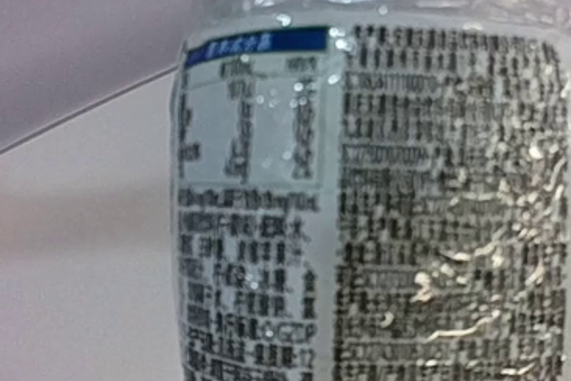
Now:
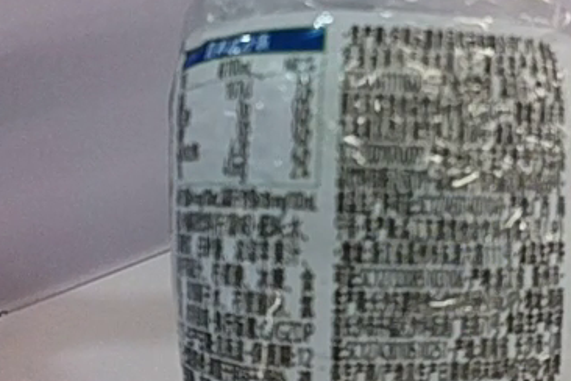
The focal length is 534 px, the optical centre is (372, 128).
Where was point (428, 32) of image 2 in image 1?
moved
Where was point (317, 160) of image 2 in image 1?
moved
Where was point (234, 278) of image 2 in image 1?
on the gripper
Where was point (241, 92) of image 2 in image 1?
moved
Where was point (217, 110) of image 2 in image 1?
moved
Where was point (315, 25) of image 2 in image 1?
moved
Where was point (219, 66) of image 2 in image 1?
moved
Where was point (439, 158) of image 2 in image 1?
moved
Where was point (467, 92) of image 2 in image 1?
moved
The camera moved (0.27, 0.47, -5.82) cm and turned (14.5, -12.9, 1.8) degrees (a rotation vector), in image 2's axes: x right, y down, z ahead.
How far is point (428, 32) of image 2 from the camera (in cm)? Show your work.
In image 1: it moved, so can't triangulate
Depth ≈ 5.5 cm
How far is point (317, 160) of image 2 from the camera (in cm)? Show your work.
In image 1: it moved, so can't triangulate
Depth ≈ 5.1 cm
